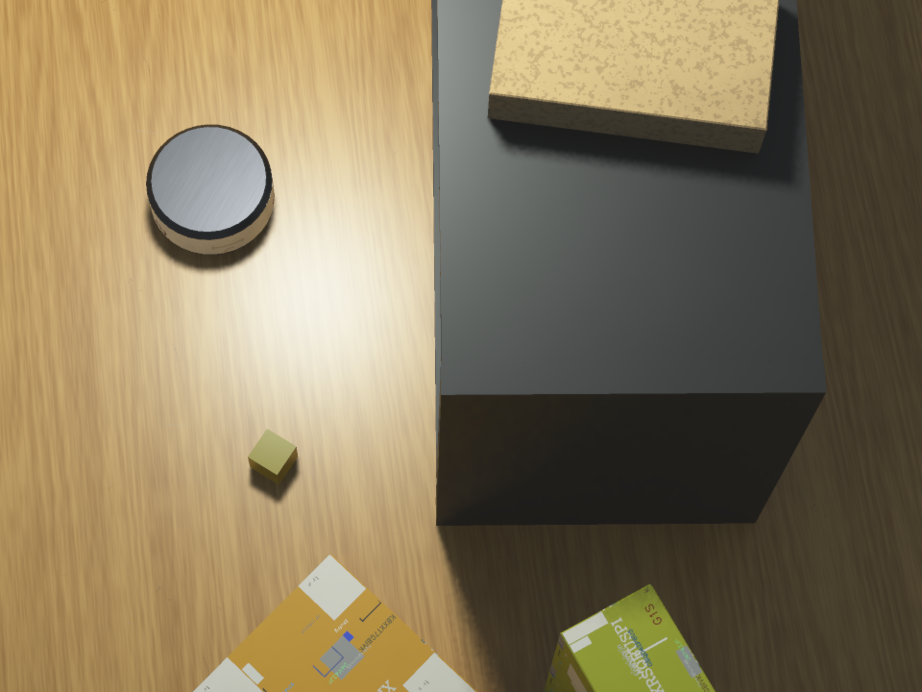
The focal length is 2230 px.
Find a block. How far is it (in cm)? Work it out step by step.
Location: (273, 457)
Opposite edges: (261, 473), (284, 439)
Span in the image = sqrt((284 - 261)**2 + (473 - 439)**2) = 41 px
Physical span ~ 2.6 cm
Distance = focal length * physical span / span in the image = 2230 * 2.6 / 41 = 141.4 cm
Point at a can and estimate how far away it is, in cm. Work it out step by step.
Location: (210, 189)
Opposite edges: (201, 125), (219, 253)
Span in the image = sqrt((219 - 201)**2 + (253 - 125)**2) = 129 px
Physical span ~ 8.9 cm
Distance = focal length * physical span / span in the image = 2230 * 8.9 / 129 = 153.9 cm
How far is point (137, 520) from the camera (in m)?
1.458
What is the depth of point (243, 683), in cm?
139.5
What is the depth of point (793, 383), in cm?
121.7
